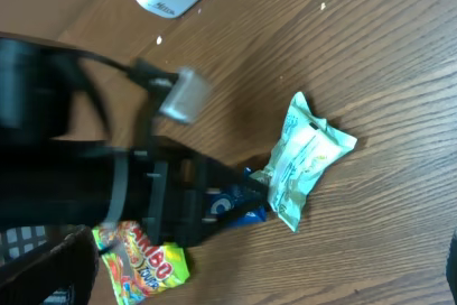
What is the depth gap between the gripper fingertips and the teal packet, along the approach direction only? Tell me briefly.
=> Roughly 224 millimetres ahead of the tips.
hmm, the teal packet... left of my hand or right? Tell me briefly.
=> Right, as far as I can tell.
